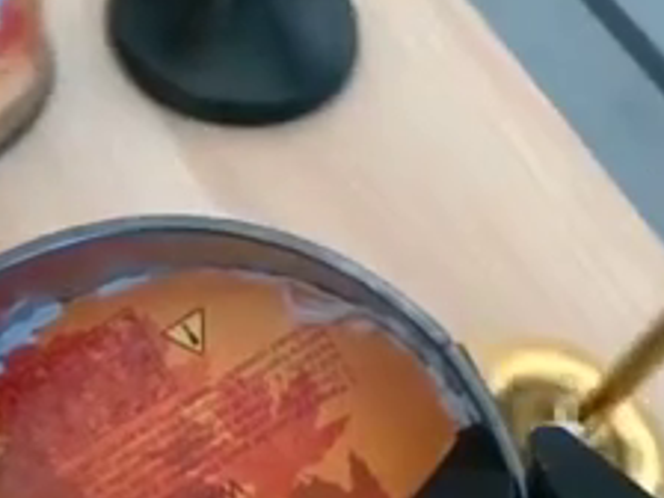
Operator: How far is the spot at pixel <499, 66> away from the open candle jar at <102, 475>? (Unit: inches) Roughly is fine. Don't use digits.
Robot: Eight inches
Operator: Could you work out the distance between the spot at pixel <69, 200> and the spot at pixel <265, 294>? (Unit: inches) Roughly is fine. Don't use digits.
Robot: Five inches
Operator: How do the open candle jar at <102, 475> and the spot at pixel <256, 220> compare, which is closer to the camera?
Robot: The open candle jar at <102, 475>
